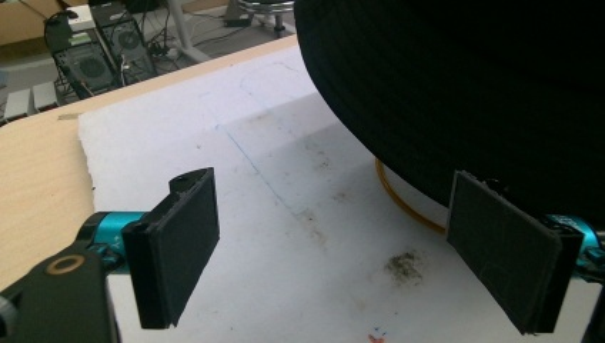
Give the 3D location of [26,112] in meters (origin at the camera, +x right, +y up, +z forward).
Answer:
(-1.131, 0.243, 1.257)

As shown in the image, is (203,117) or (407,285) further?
(203,117)

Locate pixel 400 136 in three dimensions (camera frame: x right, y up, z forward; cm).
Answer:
(5.4, 1.9, 17.1)

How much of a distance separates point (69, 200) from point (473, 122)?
0.330m

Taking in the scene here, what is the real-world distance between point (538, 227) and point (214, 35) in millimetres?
2249

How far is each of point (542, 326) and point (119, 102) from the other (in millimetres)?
430

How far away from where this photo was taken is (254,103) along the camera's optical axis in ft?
1.189

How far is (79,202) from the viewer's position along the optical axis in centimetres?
28.0

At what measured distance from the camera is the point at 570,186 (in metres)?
0.136

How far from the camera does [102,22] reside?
1.375 metres

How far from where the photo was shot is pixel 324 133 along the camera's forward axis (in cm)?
32.0

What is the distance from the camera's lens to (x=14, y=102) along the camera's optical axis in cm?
131.0

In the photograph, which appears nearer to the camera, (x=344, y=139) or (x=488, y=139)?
(x=488, y=139)

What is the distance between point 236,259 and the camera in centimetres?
22.7

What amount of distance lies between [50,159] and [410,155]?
36.5cm

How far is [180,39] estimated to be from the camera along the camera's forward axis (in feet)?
5.692

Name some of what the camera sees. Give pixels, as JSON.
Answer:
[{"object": "bag", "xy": [484, 92]}, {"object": "thin orange cord", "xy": [404, 205]}]
